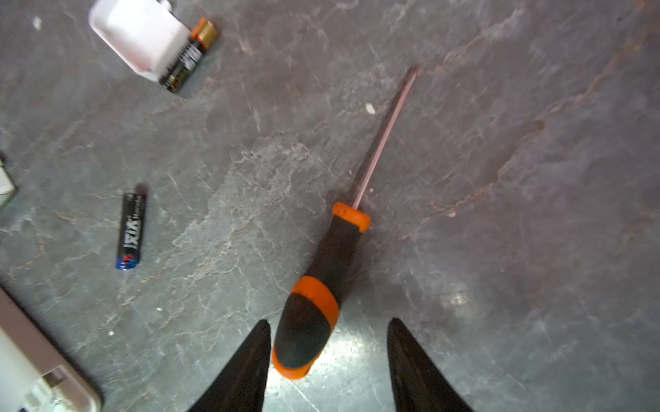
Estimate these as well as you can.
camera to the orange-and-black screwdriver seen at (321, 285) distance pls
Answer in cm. The range from the camera to the orange-and-black screwdriver seen at (321, 285) is 10.8 cm.
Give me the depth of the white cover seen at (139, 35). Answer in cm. Seen from the camera, the white cover seen at (139, 35) lies at a depth of 13.9 cm.
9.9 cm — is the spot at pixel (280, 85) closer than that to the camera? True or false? false
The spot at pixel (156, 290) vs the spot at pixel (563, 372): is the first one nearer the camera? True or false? false
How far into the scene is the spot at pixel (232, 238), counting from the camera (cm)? From the lens, the spot at pixel (232, 238) is about 13.4 cm away.
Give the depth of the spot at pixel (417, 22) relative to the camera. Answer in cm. From the lens, the spot at pixel (417, 22) is about 11.9 cm away.
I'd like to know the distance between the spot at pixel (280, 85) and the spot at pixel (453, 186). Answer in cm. The direct distance between the spot at pixel (280, 85) and the spot at pixel (453, 186) works out to 10.5 cm.
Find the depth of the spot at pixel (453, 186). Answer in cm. The estimated depth of the spot at pixel (453, 186) from the camera is 11.6 cm.
